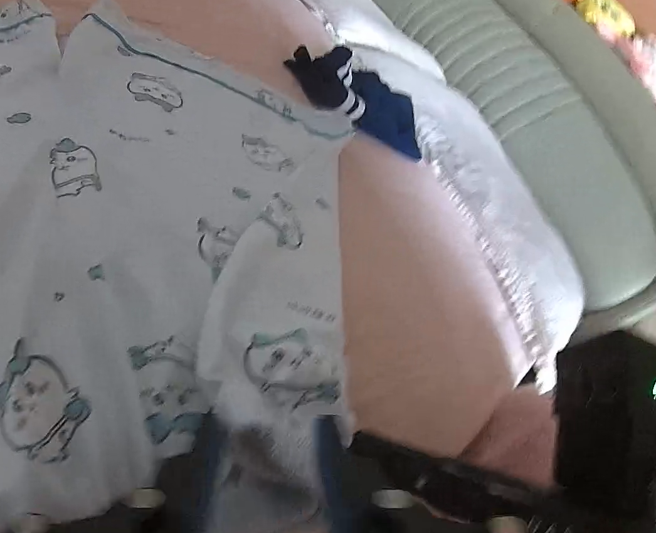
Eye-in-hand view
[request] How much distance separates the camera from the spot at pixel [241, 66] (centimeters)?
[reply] Estimated at 30.8 centimeters.
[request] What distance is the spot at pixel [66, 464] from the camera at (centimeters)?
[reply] Close to 8.5 centimeters.
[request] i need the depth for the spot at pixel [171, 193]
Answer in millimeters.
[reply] Approximately 174 millimeters.
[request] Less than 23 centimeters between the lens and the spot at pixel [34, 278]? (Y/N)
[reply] Y
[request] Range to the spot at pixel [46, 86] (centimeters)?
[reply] It's about 15.1 centimeters away.
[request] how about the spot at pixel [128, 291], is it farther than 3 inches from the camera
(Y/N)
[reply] Y
